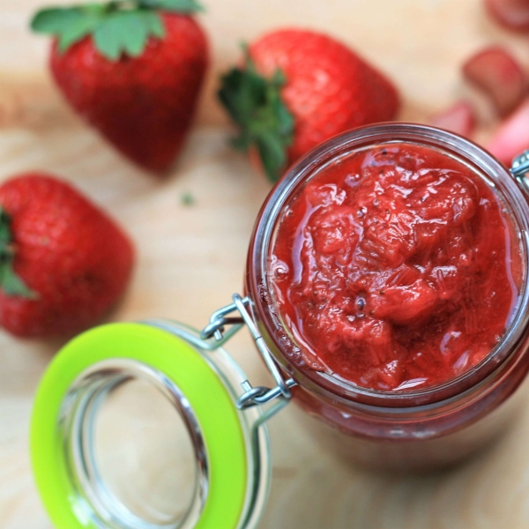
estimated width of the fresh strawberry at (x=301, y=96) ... 3.6 cm
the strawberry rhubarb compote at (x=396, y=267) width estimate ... 5.5 cm
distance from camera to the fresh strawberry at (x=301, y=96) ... 27.5 cm
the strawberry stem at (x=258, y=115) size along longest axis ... 4.0 cm
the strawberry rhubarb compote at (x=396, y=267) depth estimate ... 20.7 cm
